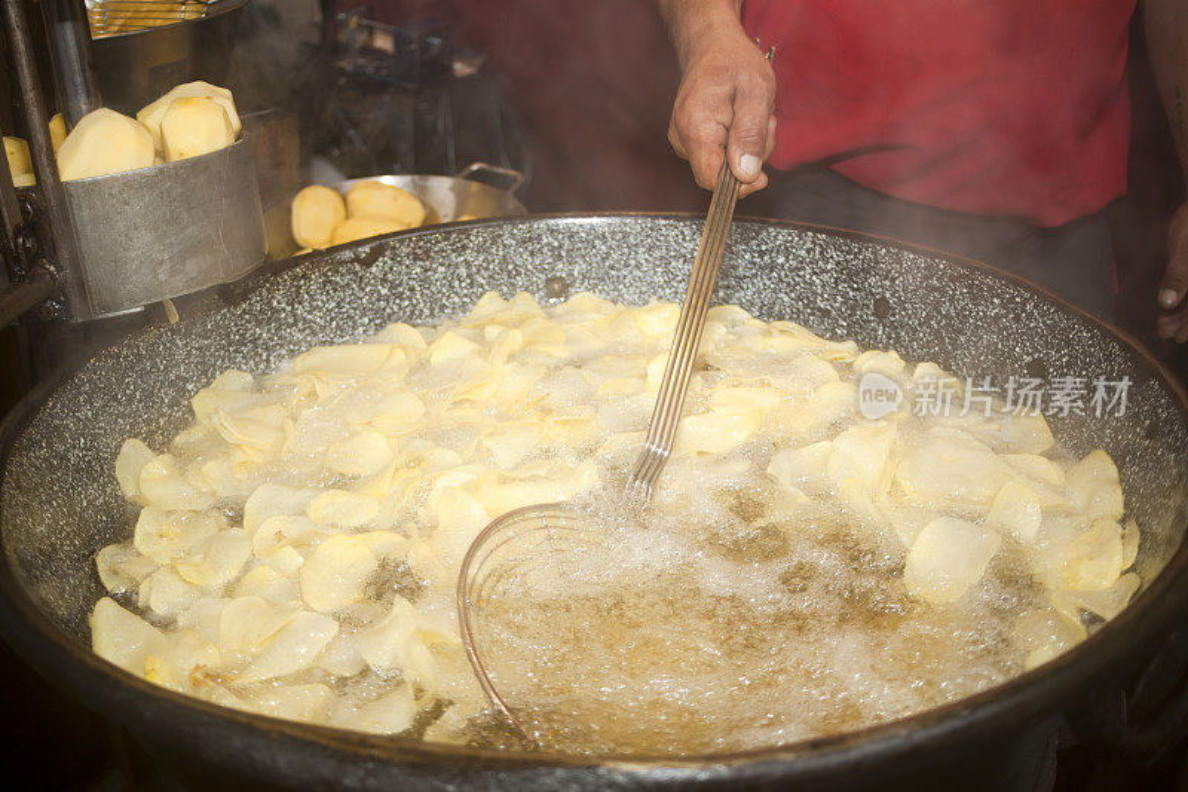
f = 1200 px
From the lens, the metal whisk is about 954 mm away.
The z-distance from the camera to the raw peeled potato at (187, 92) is 939 mm.
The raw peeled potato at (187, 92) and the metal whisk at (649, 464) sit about 464 mm from each other.
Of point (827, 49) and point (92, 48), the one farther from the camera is point (827, 49).
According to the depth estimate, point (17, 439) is 855 mm from the camera.
